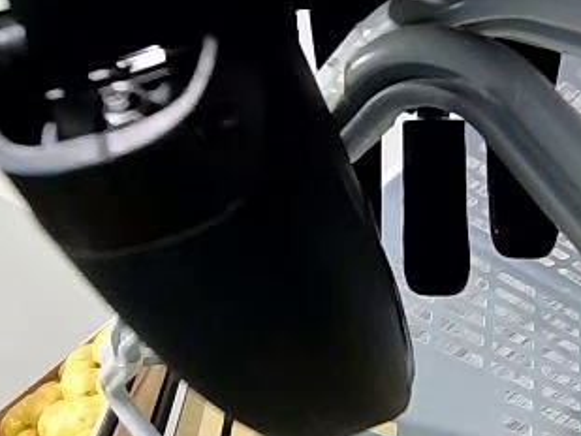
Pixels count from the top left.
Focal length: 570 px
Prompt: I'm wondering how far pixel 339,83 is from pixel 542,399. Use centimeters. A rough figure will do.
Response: 34 centimetres.

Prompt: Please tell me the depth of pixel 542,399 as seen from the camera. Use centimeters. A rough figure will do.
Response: 36 centimetres.

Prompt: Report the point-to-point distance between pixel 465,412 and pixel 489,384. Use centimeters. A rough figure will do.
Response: 3 centimetres.

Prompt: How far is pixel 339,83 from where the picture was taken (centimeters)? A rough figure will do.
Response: 9 centimetres.

